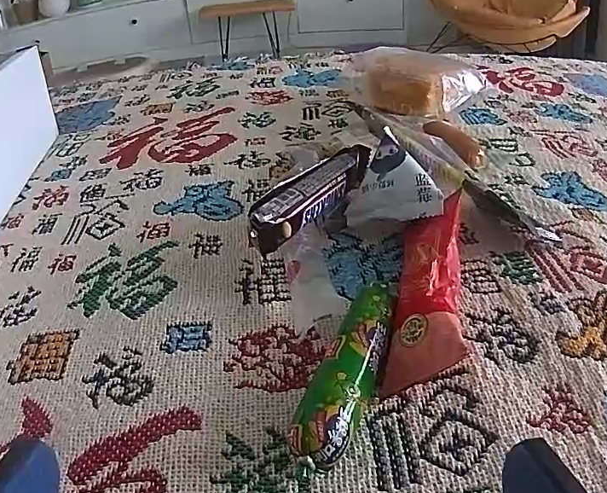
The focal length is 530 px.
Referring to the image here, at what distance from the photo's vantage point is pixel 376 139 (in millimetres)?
386

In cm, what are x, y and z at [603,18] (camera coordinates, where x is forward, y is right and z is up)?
(213.8, 149.6, 116.3)

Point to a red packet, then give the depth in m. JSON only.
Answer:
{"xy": [429, 302], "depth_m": 0.219}

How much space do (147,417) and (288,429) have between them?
2.36 inches

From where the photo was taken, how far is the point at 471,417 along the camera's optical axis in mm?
199

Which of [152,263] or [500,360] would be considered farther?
[152,263]

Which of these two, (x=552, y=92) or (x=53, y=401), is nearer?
(x=53, y=401)

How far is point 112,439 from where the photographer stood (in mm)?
195

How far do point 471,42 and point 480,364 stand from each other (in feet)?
7.588

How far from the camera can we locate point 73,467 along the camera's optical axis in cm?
18.3

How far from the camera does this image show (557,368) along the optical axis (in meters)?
0.215

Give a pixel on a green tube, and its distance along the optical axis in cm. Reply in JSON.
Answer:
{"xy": [341, 372], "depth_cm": 19.7}

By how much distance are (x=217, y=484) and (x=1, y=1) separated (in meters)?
3.263

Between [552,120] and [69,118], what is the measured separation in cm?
50.9

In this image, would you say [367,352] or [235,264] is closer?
[367,352]

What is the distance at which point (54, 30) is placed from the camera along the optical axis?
2.570m

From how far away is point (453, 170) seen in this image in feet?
1.080

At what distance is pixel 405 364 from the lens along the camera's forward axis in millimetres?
209

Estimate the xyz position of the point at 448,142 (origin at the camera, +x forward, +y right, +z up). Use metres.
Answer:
(0.383, 0.110, 0.080)
